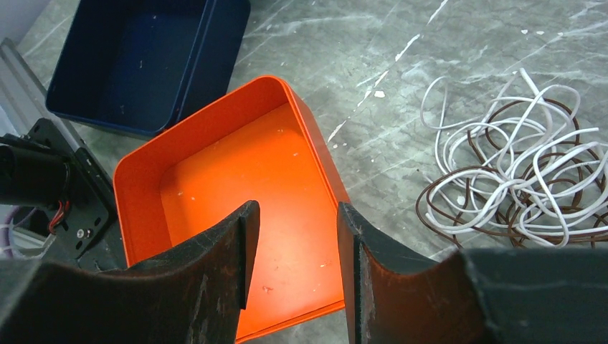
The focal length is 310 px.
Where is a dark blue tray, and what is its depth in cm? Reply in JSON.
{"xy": [150, 50], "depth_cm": 37.8}
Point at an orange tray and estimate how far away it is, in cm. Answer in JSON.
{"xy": [244, 153], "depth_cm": 30.6}
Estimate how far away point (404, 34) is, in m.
0.278
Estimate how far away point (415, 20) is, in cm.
27.8
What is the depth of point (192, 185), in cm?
31.9
